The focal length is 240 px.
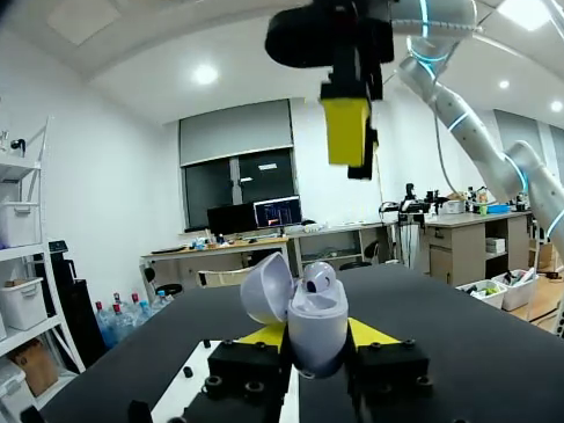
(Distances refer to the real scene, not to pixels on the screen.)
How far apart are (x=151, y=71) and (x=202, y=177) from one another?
168.9 centimetres

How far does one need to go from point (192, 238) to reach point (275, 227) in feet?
3.87

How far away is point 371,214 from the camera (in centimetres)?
283.3

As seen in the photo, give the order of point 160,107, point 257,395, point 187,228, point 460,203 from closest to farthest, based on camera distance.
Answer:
point 257,395 → point 460,203 → point 160,107 → point 187,228

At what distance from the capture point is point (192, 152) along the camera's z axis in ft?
10.49

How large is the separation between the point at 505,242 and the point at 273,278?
2.33m

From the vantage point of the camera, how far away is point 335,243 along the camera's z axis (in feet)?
9.08

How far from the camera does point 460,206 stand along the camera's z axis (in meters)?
2.16

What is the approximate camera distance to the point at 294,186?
10.100 feet

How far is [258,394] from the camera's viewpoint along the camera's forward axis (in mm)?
62

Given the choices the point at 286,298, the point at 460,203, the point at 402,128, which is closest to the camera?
the point at 286,298

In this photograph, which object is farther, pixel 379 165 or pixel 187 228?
pixel 187 228

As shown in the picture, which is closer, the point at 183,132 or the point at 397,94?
the point at 397,94

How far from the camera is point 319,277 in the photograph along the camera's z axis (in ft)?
0.34

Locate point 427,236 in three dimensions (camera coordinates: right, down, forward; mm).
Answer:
(1242, 206, 1814)

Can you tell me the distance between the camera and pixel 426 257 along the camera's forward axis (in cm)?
183.9

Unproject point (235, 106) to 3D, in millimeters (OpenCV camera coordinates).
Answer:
(-651, -1405, 3020)

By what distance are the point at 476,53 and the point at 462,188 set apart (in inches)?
73.67

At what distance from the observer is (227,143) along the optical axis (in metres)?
3.14

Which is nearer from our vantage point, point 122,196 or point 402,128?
point 122,196

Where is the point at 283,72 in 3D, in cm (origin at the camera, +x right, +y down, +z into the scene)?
(-3.5, -149.8, 233.1)

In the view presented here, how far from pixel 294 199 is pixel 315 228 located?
0.43m

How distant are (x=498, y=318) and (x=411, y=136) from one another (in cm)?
308.3
